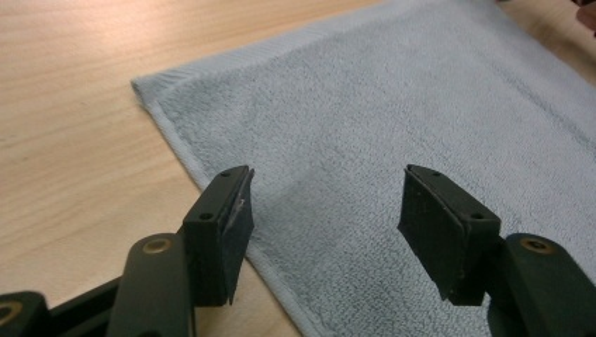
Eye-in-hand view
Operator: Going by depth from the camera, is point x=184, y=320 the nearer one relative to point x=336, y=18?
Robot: Yes.
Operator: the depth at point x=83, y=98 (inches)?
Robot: 5.0 inches.
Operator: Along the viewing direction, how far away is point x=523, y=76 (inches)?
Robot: 10.5 inches.
